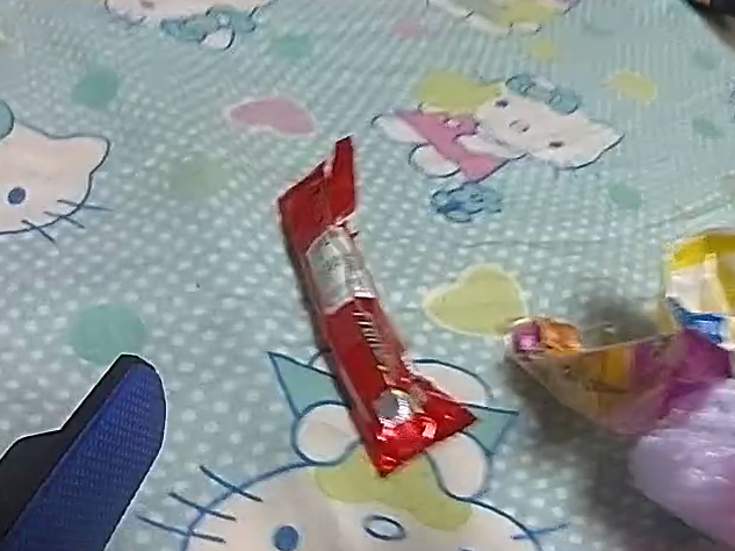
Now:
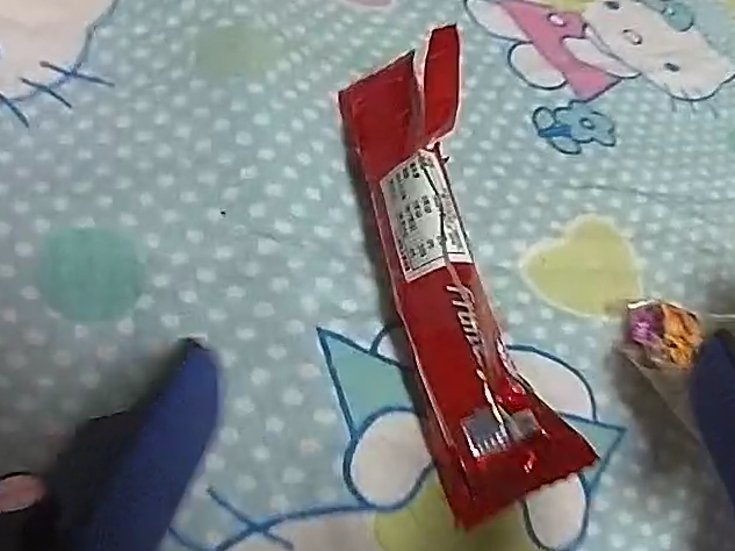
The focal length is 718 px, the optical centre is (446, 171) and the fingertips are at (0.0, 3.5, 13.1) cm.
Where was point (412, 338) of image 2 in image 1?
[336, 354]
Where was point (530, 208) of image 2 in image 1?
[430, 264]
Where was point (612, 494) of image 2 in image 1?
[509, 459]
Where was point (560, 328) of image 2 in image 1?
[458, 346]
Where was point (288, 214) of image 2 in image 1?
[243, 282]
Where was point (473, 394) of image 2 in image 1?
[377, 383]
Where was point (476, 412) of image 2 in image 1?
[381, 395]
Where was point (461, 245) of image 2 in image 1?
[364, 286]
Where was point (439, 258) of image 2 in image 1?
[347, 295]
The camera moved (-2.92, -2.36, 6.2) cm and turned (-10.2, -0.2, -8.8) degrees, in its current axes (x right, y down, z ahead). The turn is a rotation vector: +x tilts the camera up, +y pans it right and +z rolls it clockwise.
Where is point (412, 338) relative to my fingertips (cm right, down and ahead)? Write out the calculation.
Same point in image 1: (336, 354)
Lens distortion: small
With the camera's turn undone = (336, 354) rotated by (10.2, 0.2, 8.8) degrees = (325, 205)
Parallax in y = 205 - 338 = -133 px
Pixels from centre = 205 - 171 = 34 px
Depth = (focal length × move down - pixels from centre × move ahead) / parallax = (718 × (-2.36) - 34 × 6.2) / (-133) = (-1694.48 - 210.8) / (-133) = -1905.28 / (-133) = 14.3 cm
Right of the camera = (x - centre x) × depth / focal length = (412 - 446) × 14.3 / 718 = -0.7 cm
Down from the camera = (y - centre y) × depth / focal length = (338 - 171) × 14.3 / 718 = 3.3 cm
Offset = (right, down, depth) - fingertips = (-0.7, 3.3, 14.3) - (0.0, 3.5, 13.1) = (-0.7, -0.2, 1.2) cm
Between the fingers? maybe
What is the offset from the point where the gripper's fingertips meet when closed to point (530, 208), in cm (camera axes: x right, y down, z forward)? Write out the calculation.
Same point in image 1: (430, 264)
Lens distortion: small
With the camera's turn undone = (430, 264) rotated by (10.2, 0.2, 8.8) degrees = (428, 133)
Parallax in x = 428 - 530 = -102 px
Pixels from centre = 428 - 446 = -18 px
Depth = (focal length × move right - pixels from centre × move ahead) / parallax = (718 × (-2.92) - (-18) × 6.2) / (-102) = (-2096.56 - (-111.6)) / (-102) = -1984.96 / (-102) = 19.5 cm
Right of the camera = (x - centre x) × depth / focal length = (530 - 446) × 19.5 / 718 = 2.3 cm
Down from the camera = (y - centre y) × depth / focal length = (208 - 171) × 19.5 / 718 = 1.0 cm
Offset = (right, down, depth) - fingertips = (2.3, 1.0, 19.5) - (0.0, 3.5, 13.1) = (2.3, -2.5, 6.4) cm
Between the fingers? no
